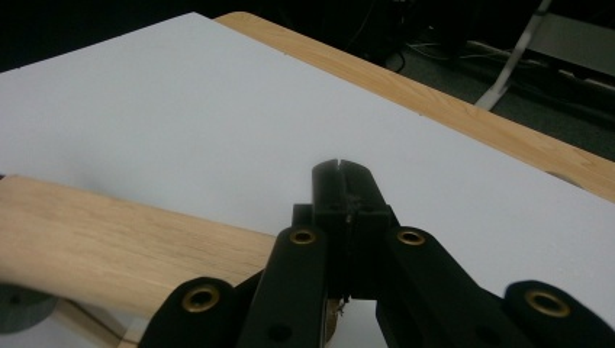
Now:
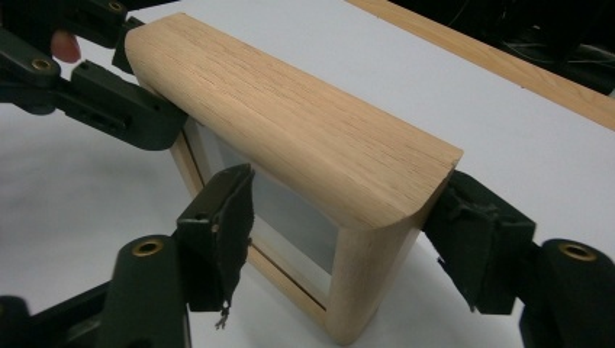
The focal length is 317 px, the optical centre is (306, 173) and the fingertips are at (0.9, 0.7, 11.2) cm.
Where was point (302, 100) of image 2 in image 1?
[199, 253]
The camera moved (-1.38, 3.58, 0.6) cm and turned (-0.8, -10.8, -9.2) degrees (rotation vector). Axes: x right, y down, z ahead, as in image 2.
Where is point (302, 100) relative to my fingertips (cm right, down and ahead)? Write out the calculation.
Same point in image 1: (199, 253)
Lens distortion: small
With the camera's turn undone = (199, 253) rotated by (0.8, 10.8, 9.2) degrees = (252, 232)
Shift in y = 232 - 100 = 132 px
Pixels from centre = 232 - 173 = 59 px
Depth = (focal length × move down - pixels from centre × move ahead) / shift = (317 × 3.58 - 59 × 0.6) / 132 = (1134.86 - 35.4) / 132 = 1099.46 / 132 = 8.3 cm
Right of the camera = (x - centre x) × depth / focal length = (302 - 306) × 8.3 / 317 = -0.1 cm
Down from the camera = (y - centre y) × depth / focal length = (100 - 173) × 8.3 / 317 = -1.9 cm
Offset = (right, down, depth) - fingertips = (-0.1, -1.9, 8.3) - (0.9, 0.7, 11.2) = (-1.0, -2.6, -2.9) cm
If I closed now, would that point be between the fingertips? no
